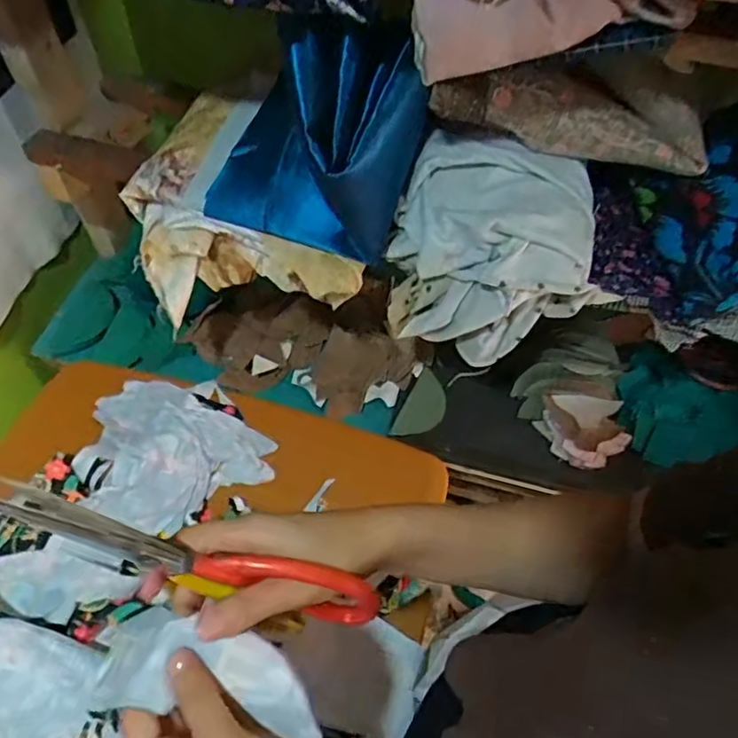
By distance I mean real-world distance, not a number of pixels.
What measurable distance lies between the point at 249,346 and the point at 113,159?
11.09 inches

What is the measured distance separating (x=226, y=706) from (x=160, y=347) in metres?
0.619

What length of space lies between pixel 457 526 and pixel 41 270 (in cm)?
81.4

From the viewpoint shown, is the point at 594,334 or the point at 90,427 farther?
the point at 594,334

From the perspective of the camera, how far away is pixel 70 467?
62.1 centimetres

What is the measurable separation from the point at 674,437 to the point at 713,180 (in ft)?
1.072

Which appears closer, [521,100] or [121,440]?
[521,100]

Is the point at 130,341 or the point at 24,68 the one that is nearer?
the point at 24,68

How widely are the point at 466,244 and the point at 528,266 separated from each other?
59 millimetres

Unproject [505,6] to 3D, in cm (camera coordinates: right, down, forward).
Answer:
(9.1, -24.3, 40.8)

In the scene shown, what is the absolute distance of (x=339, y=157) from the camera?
0.484 metres

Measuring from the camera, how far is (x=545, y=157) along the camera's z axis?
554 mm

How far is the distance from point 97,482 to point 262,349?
29.2 cm

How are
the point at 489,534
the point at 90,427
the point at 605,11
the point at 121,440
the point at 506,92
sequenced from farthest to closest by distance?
the point at 90,427 > the point at 121,440 > the point at 506,92 > the point at 605,11 > the point at 489,534

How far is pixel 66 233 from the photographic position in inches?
36.94

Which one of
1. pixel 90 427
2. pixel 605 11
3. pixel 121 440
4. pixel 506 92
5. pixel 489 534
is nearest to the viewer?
pixel 489 534

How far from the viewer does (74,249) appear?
960 millimetres

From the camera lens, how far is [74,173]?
726 millimetres

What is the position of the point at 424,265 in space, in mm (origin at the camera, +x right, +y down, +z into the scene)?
(53, -98, 578)

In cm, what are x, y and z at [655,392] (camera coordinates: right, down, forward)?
(36.8, 3.0, 77.9)

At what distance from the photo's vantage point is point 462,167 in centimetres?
55.6

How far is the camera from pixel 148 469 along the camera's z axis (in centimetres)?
61.2

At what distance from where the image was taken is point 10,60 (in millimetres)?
679
